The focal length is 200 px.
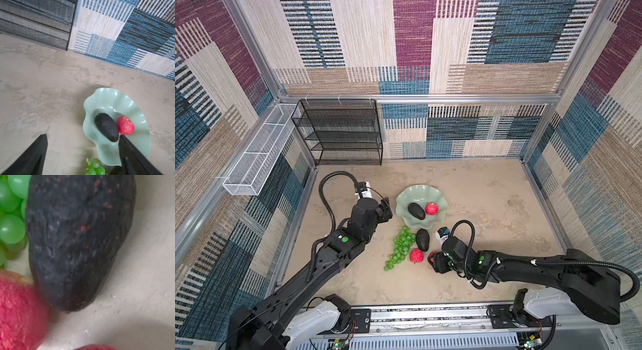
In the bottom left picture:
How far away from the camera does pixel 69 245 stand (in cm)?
9.0

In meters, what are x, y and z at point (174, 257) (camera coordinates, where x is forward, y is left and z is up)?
(0.117, -0.052, 0.002)

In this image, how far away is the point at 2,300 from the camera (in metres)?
0.101

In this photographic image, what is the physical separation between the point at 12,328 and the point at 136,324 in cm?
7.1

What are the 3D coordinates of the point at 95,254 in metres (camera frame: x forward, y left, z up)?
(0.093, -0.004, 0.003)

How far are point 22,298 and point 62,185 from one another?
0.058 metres

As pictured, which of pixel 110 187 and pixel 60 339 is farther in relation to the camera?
pixel 60 339

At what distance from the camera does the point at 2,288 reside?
0.342ft

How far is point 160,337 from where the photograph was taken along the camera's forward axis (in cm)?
11.0

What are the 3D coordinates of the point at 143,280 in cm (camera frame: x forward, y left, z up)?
(12.1, -3.5, -1.1)

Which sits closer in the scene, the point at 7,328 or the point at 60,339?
the point at 7,328

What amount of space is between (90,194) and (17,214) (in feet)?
0.240

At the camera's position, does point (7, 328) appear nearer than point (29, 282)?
Yes

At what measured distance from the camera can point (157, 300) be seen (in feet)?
0.379

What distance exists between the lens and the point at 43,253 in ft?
0.311

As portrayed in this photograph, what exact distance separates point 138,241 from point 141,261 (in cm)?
1.2

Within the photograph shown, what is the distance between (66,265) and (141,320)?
0.058m

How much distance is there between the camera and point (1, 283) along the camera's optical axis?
0.349 ft

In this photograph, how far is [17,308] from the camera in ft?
0.337

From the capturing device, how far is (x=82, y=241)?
0.292ft

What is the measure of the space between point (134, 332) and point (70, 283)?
0.170ft
